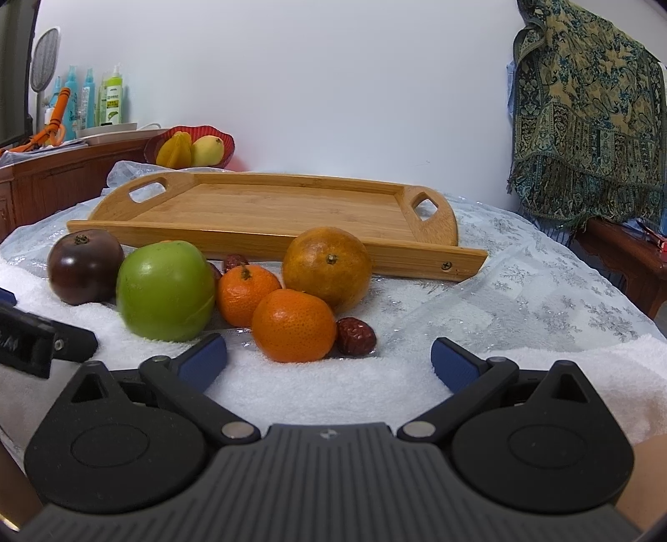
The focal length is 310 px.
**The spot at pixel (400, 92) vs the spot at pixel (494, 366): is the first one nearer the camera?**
no

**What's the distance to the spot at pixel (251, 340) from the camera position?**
15.7 centimeters

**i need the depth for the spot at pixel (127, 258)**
14.5 centimeters

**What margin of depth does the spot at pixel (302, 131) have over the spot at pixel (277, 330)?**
60.4 centimeters

